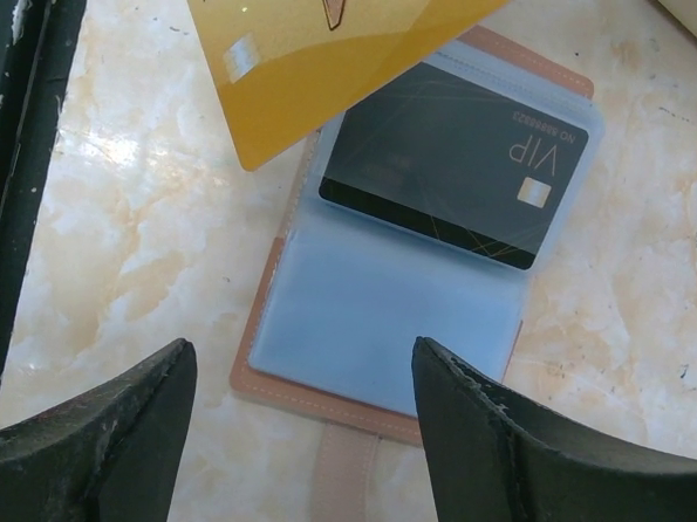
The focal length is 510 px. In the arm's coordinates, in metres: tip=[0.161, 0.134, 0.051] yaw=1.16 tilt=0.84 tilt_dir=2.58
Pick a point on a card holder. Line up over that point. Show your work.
Card holder: at (366, 283)
Spot straight below the gripper: (288, 338)
Gap right in the image ≈ 0.028 m
Gap up in the image ≈ 0.020 m
Image right, in the arm's axes = (cos(yaw), sin(yaw)) = (cos(1.16), sin(1.16)) = (0.399, 0.917)
Image up, in the arm's axes = (-sin(yaw), cos(yaw)) = (-0.917, 0.399)
Move = gap right × image right + gap up × image up = 0.028 × (0.399, 0.917) + 0.020 × (-0.917, 0.399) = (-0.007, 0.034) m
Target = tip + move = (0.161, 0.134) + (-0.007, 0.034) = (0.154, 0.168) m
Distance to move = √((-0.007)² + 0.034²) = 0.035 m
Lined up already (within 0.02 m)? 0.035 ≥ 0.02, so no
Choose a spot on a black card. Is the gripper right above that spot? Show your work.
Black card: at (452, 164)
Spot straight below the gripper: (288, 338)
Gap right in the image ≈ 0.056 m
Gap up in the image ≈ 0.062 m
Image right, in the arm's axes = (cos(yaw), sin(yaw)) = (cos(1.16), sin(1.16)) = (0.399, 0.917)
Image up, in the arm's axes = (-sin(yaw), cos(yaw)) = (-0.917, 0.399)
Move = gap right × image right + gap up × image up = 0.056 × (0.399, 0.917) + 0.062 × (-0.917, 0.399) = (-0.035, 0.076) m
Target = tip + move = (0.161, 0.134) + (-0.035, 0.076) = (0.126, 0.210) m
Distance to move = √((-0.035)² + 0.076²) = 0.084 m
Lined up (within 0.02 m)? 0.084 ≥ 0.02, so no
